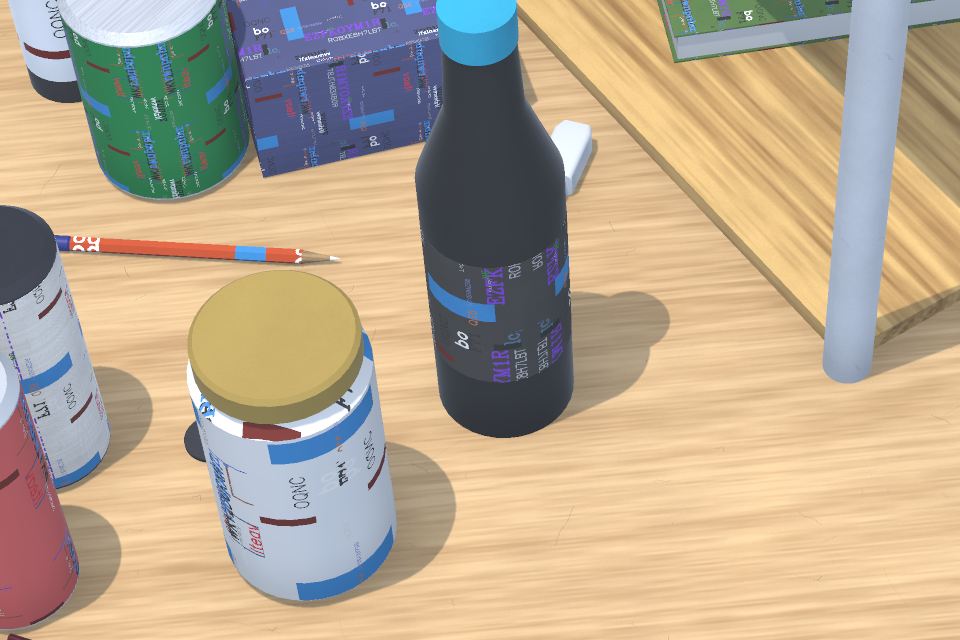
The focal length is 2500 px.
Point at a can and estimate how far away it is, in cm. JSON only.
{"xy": [159, 92], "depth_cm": 112.3}
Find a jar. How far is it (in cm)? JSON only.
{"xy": [292, 433], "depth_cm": 94.4}
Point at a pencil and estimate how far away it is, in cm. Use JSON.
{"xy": [189, 250], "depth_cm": 115.5}
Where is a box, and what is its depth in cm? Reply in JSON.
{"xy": [335, 77], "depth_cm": 114.9}
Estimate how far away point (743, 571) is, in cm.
103.5
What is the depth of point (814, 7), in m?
1.201
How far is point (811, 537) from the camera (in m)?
1.044
